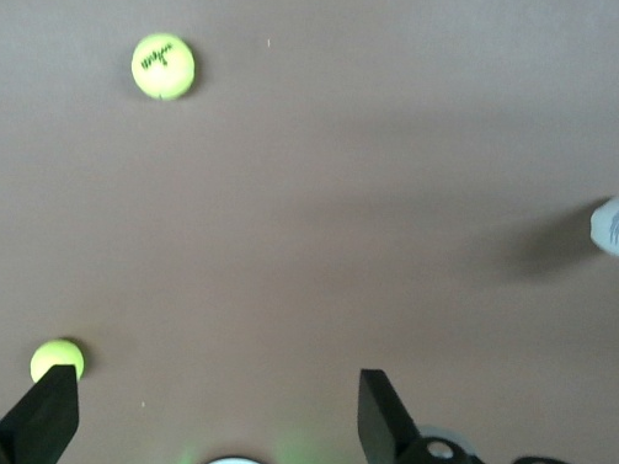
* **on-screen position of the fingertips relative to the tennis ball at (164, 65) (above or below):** below
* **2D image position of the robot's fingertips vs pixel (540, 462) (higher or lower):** higher
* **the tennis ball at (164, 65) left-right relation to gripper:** left
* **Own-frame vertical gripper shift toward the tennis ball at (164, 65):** up
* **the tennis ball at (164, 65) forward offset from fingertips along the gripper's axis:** 358 mm
